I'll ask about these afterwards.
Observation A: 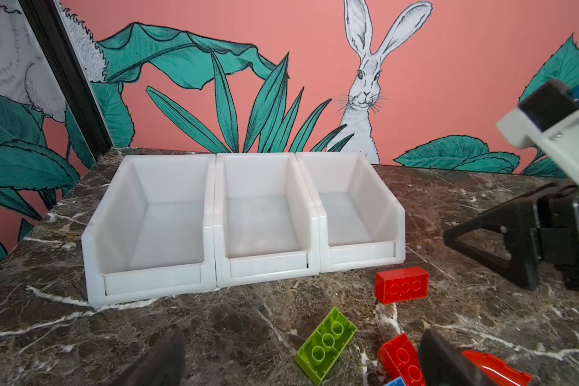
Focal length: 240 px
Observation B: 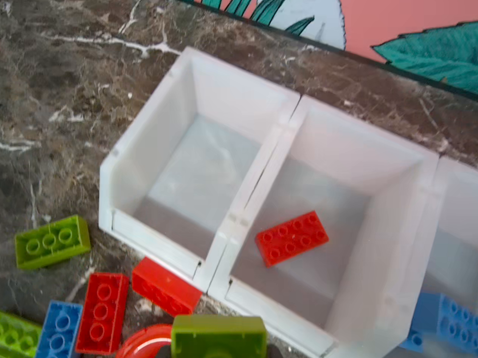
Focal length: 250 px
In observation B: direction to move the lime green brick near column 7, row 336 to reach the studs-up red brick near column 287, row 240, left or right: right
